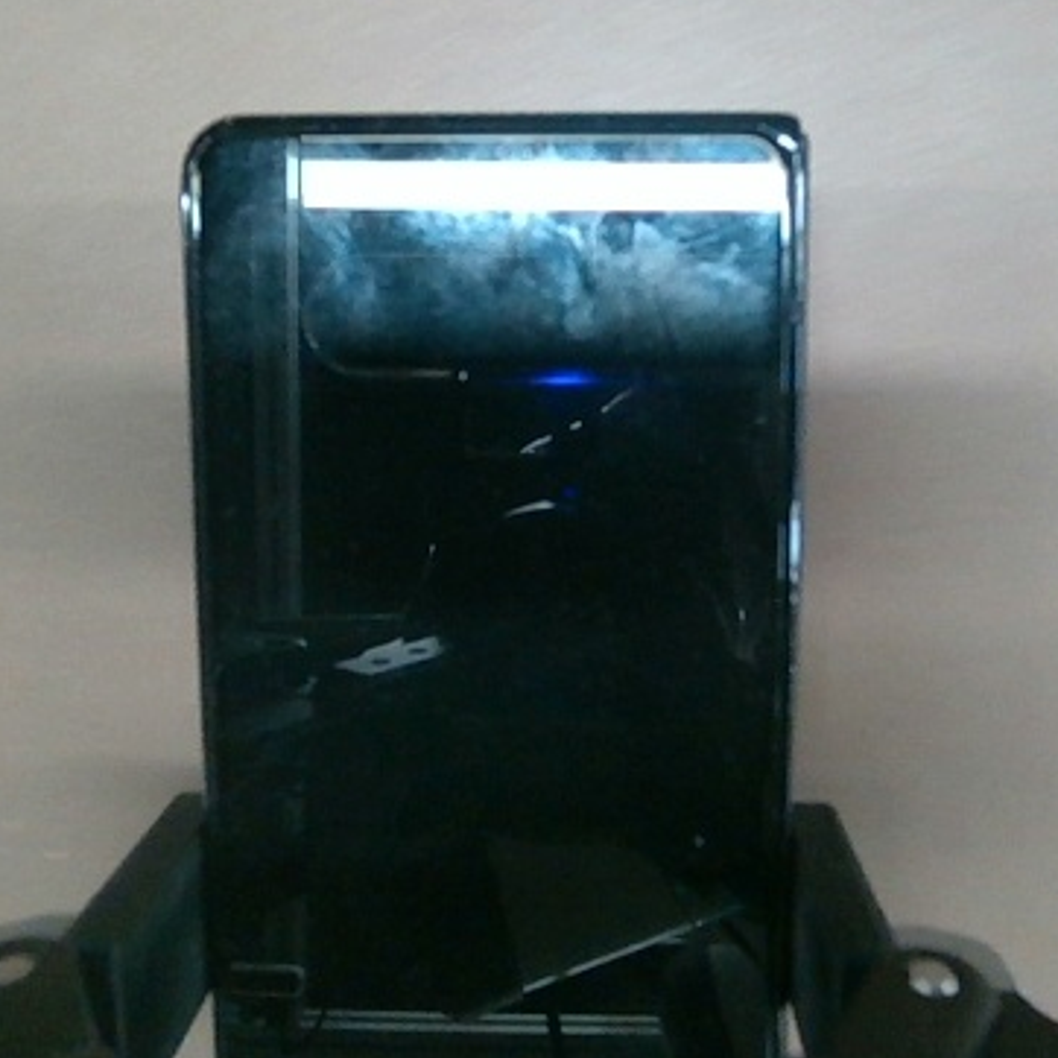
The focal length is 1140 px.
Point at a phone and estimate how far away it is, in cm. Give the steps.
Pixel: (501, 340)
Endpoints: (202, 623), (793, 619)
Apparent size = √((793 - 202)² + (623 - 619)²) = 591 px
True size ≈ 6.6 cm
Distance from the camera = focal length × true size / apparent size = 1140 × 6.6 / 591 = 12.7 cm
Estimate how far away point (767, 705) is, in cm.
12.7
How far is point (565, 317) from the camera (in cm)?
12.0
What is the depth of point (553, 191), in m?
0.118
